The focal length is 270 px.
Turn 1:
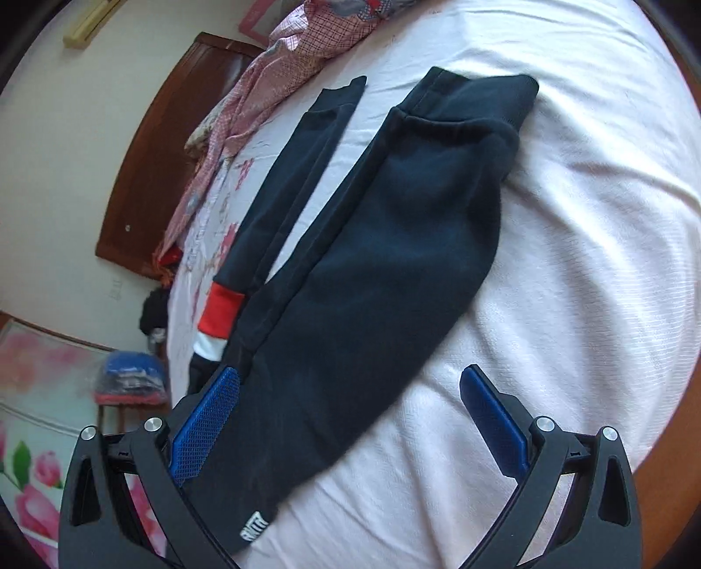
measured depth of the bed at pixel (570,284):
3.7 in
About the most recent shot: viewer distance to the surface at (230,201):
23.7 in
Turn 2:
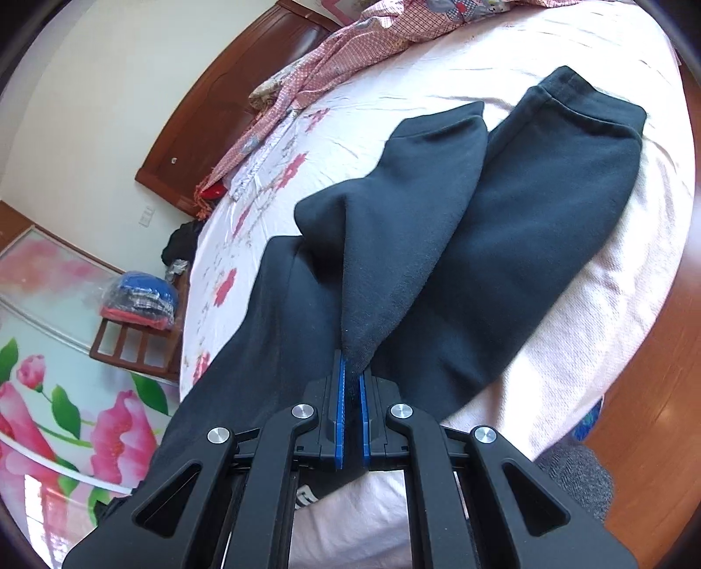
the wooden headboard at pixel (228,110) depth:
54.5 in
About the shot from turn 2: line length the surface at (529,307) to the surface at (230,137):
77.0 in
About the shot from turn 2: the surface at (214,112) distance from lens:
53.5 in
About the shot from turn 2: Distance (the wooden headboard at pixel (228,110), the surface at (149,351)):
62.9 in
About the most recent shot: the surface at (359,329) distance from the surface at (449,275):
3.0 in
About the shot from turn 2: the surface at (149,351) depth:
44.8 in
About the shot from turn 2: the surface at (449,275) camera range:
6.6 in
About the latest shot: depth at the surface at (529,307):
5.1 in
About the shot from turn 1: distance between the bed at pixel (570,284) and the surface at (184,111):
80.3 in
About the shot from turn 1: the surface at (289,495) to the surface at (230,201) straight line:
25.0 in
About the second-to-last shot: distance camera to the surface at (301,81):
17.7 in
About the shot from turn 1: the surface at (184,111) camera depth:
48.2 in
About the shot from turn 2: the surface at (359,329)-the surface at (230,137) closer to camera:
the surface at (359,329)
